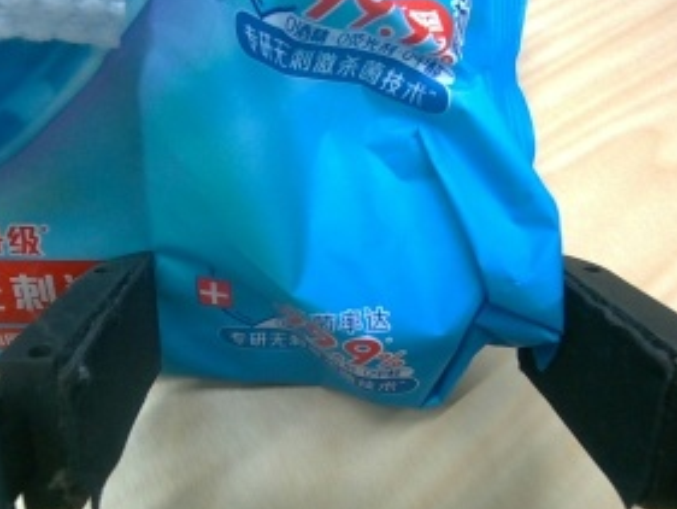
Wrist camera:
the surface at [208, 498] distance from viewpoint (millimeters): 107
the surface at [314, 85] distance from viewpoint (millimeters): 77
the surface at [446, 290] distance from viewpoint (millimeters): 81
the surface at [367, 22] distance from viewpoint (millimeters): 75
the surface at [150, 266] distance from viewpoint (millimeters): 85
